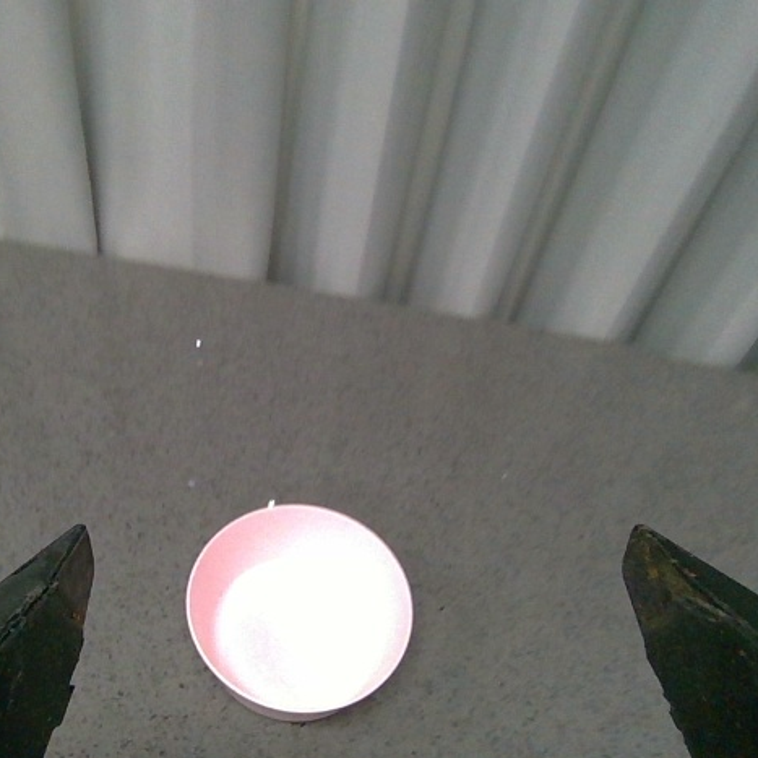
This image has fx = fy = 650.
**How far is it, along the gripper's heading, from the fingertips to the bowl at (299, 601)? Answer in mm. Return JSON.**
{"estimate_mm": 202}

